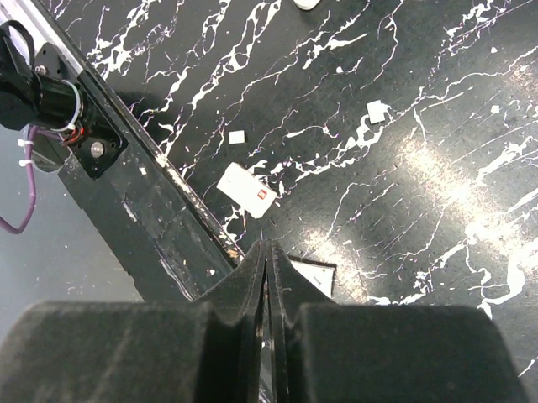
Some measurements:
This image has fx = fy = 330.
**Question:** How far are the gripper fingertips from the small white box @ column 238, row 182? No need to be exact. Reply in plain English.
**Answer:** From the end effector fingertips to the small white box @ column 238, row 182 it is 7 in.

